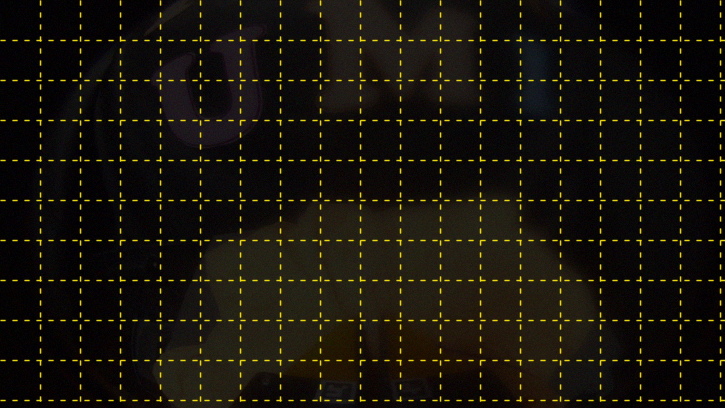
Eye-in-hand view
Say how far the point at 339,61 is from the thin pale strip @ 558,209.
That's roughly 959 mm.
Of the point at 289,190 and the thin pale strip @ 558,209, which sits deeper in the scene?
the thin pale strip @ 558,209
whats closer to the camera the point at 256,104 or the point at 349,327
That would be the point at 349,327.
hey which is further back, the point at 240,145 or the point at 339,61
I think the point at 240,145.
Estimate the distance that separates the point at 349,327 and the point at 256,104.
About 450 mm, straight-line.
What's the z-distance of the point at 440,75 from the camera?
Estimated at 376 mm.
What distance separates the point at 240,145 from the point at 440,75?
The distance is about 434 mm.
